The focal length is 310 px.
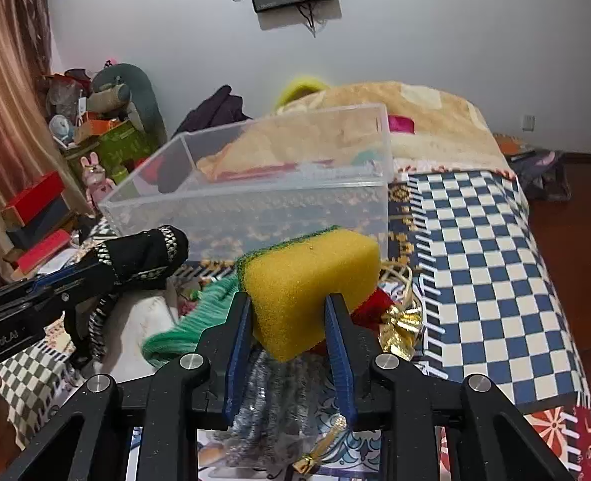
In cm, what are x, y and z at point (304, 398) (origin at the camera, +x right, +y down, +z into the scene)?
(0.5, 7.8, 13.9)

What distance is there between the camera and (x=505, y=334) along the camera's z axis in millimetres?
153

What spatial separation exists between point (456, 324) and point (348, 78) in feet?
5.04

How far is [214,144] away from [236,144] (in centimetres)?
3.0

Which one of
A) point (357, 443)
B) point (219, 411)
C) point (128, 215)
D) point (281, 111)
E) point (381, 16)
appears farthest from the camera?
point (381, 16)

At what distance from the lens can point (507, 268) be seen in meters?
0.19

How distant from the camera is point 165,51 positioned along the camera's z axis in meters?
1.43

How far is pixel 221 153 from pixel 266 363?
11.37 inches

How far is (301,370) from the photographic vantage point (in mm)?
149

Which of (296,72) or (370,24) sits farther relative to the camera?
(296,72)

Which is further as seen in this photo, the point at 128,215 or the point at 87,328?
the point at 128,215

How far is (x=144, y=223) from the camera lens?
0.833ft

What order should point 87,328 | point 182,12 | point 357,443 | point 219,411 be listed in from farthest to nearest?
point 182,12 → point 87,328 → point 357,443 → point 219,411

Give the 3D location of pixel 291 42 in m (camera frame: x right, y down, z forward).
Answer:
(-0.012, -0.997, 1.342)

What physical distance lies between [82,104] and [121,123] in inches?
13.46

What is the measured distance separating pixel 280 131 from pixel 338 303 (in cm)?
26.7

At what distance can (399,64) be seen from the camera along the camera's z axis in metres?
1.31

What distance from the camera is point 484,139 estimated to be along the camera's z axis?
2.089 ft

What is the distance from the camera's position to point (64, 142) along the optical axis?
4.659 ft

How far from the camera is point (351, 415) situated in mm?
68

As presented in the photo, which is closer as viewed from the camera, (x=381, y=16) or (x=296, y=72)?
(x=381, y=16)

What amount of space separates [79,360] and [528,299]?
32.1 centimetres

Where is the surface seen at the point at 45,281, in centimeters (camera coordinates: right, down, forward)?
(-16.2, 2.9, 15.2)
